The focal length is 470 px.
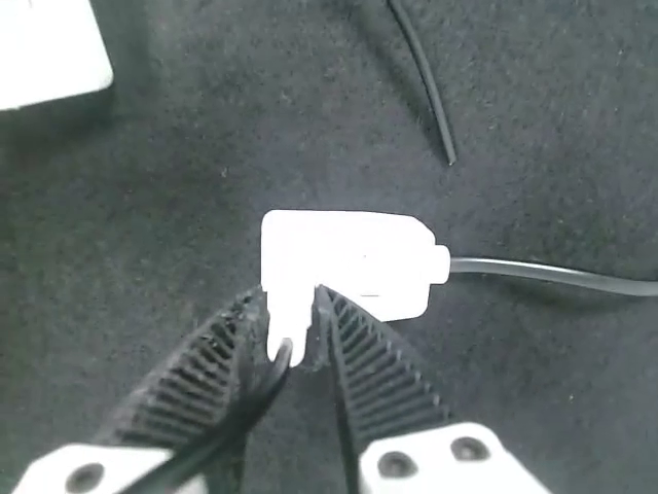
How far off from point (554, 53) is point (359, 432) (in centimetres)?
12.5

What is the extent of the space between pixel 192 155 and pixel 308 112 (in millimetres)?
36

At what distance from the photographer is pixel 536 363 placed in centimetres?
16.7

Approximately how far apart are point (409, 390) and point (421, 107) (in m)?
0.086

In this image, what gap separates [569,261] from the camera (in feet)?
0.521

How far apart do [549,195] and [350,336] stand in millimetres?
88

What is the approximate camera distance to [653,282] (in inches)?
6.46

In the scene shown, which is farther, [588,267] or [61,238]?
[588,267]

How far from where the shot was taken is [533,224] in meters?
0.154

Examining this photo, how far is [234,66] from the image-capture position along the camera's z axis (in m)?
0.132

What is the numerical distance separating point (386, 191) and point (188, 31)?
0.072 m

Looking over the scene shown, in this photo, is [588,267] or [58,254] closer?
[58,254]

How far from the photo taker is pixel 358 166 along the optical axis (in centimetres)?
14.2

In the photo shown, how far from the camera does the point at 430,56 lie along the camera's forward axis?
0.137 m

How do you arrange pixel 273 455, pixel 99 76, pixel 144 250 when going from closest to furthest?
pixel 99 76 → pixel 144 250 → pixel 273 455

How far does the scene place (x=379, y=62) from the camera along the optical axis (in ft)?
0.447

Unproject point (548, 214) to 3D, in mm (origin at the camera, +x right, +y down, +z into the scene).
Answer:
(74, -8, 154)

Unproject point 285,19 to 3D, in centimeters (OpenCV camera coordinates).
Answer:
(-1.1, -6.2, 13.1)

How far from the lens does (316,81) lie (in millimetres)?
135

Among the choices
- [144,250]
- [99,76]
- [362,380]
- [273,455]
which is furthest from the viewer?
[273,455]

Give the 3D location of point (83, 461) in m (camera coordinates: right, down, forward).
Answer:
(-0.037, 0.034, 0.072)

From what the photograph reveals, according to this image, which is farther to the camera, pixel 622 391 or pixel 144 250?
pixel 622 391
